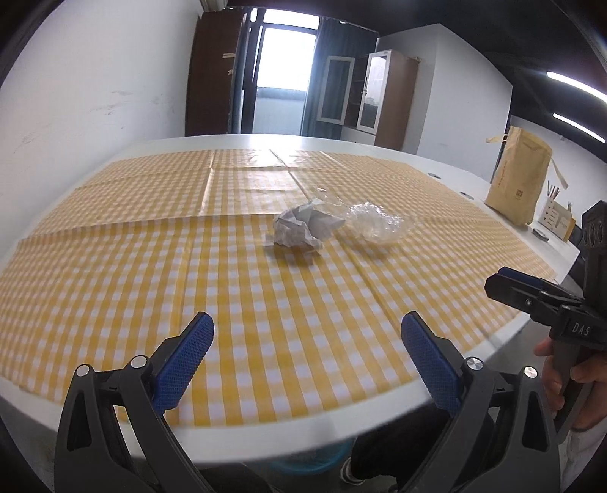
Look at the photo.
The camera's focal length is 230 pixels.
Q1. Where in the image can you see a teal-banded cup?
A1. I can't answer that: there isn't a teal-banded cup in the photo.

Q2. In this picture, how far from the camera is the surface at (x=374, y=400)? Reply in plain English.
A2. Approximately 138 millimetres.

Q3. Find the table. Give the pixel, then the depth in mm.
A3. (x=266, y=432), 112 millimetres

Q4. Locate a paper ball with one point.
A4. (x=300, y=230)

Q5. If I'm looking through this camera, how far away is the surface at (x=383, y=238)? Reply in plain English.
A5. 275 millimetres or so.

